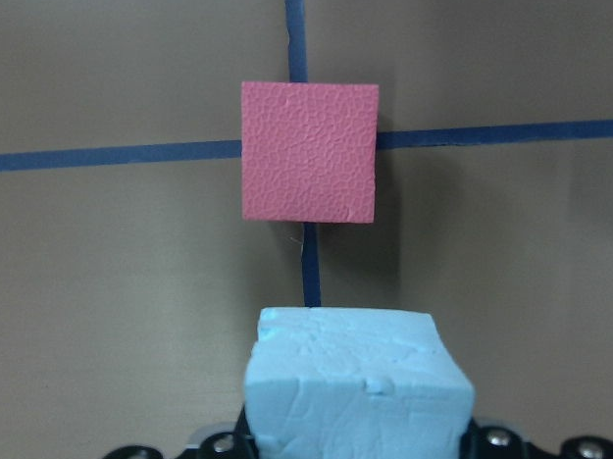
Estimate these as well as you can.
### Report the depth value at the pink cube near (309,153).
A: 31.2 in
B: 15.6 in
C: 62.3 in
D: 7.8 in
D: 7.8 in

### From the camera's point of view, which is nearer: the held block near (358,388) or the point at (16,416)?
A: the point at (16,416)
B: the held block near (358,388)
B: the held block near (358,388)

### Is the distance from the camera to the point at (266,322) greater than the distance to the point at (548,156)?
A: Yes
B: No
B: No

### What is the distance between the camera and the point at (75,175)?
A: 16.0 in
B: 10.4 in
C: 24.8 in
D: 6.7 in
B: 10.4 in

### How far is the point at (274,333) from where the picture was taken?
A: 5.6 in
B: 1.3 in
C: 11.7 in
D: 2.7 in
A: 5.6 in

### How far back from the lens is the point at (92,332)?
A: 3.2 in
B: 10.9 in
C: 5.9 in
D: 20.2 in
B: 10.9 in

### What's the distance to the point at (557,332) from the camera position?
A: 2.2 in
B: 6.3 in
C: 10.6 in
D: 3.7 in
C: 10.6 in

